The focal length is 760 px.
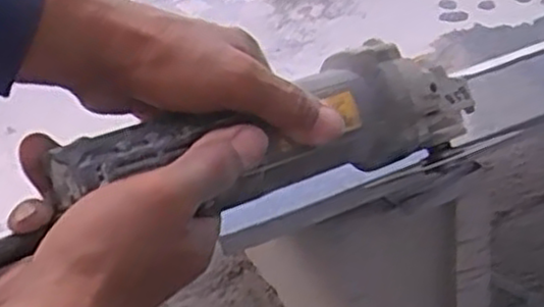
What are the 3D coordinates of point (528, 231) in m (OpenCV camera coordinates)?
(0.285, 0.086, 0.834)

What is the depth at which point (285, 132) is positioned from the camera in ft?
1.32

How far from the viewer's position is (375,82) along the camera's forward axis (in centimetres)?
44.1

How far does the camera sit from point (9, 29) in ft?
1.20

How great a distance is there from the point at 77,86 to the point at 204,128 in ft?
0.23

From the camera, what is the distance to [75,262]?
1.063 feet

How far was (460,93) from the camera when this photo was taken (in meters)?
0.47

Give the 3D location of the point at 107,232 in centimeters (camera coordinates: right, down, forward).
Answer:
(-7.0, 3.3, 33.0)

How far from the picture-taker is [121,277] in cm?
32.3

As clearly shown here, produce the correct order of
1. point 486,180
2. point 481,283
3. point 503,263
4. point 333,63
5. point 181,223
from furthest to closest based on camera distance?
point 486,180, point 503,263, point 481,283, point 333,63, point 181,223

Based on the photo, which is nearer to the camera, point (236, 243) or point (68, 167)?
point (68, 167)

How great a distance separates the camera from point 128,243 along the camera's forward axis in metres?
0.33

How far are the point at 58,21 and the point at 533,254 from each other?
60.2 cm

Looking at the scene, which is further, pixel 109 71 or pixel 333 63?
pixel 333 63

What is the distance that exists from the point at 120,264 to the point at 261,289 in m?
0.49

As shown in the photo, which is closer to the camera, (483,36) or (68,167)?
(68,167)

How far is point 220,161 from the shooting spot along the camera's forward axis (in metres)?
0.37

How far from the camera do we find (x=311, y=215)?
0.51 metres

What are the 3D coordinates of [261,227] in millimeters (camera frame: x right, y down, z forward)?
(-7, 48, 495)

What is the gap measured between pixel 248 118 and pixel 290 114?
0.02m

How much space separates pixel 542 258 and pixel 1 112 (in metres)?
0.55

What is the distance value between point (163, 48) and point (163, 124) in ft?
0.14

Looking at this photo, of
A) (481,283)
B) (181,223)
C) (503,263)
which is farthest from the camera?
(503,263)
